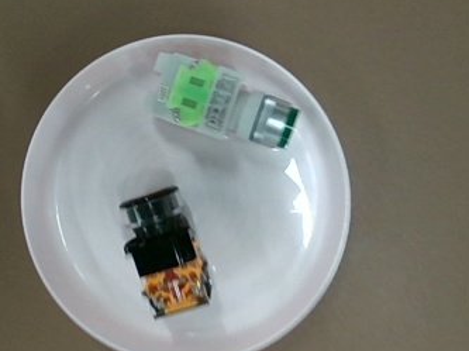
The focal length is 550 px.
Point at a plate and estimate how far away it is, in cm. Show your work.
Location: (269, 210)
Edge pixels: (21, 200), (349, 200)
Span in pixels = 349 - 21 = 328 px
Actual span ≈ 18.5 cm
Depth = focal length × actual span / span in pixels = 550 × 18.5 / 328 = 31.0 cm
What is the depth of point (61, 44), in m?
0.323
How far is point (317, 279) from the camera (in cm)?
30.3
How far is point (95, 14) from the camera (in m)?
0.320
